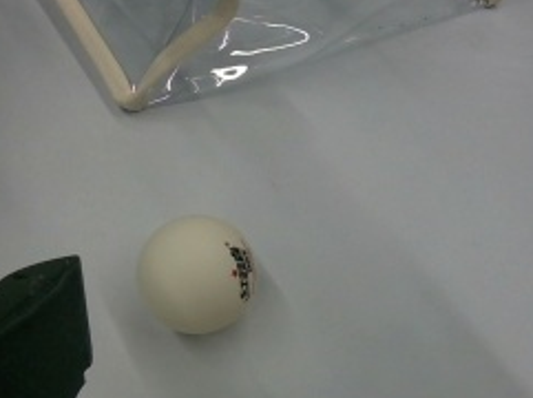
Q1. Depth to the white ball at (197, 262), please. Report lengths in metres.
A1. Roughly 0.146 metres from the viewpoint.

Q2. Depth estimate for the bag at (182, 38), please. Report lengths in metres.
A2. 0.210 metres.

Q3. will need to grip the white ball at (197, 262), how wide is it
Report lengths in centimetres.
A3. Maybe 3.7 centimetres.

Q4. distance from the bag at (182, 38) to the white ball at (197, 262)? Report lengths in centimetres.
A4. 11.7 centimetres or so.

